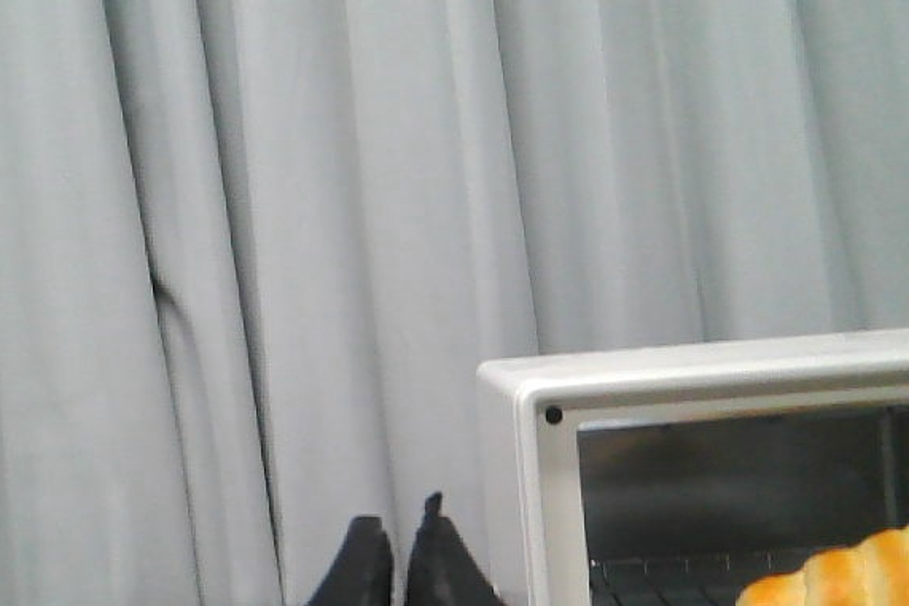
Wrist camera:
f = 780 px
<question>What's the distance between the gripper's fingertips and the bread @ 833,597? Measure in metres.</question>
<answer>0.293 m</answer>
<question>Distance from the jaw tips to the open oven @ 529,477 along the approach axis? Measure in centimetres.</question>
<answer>20.0 cm</answer>
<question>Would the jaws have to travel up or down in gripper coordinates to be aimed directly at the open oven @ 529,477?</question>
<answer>down</answer>
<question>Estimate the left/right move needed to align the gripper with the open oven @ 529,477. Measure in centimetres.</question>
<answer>right by 5.9 cm</answer>
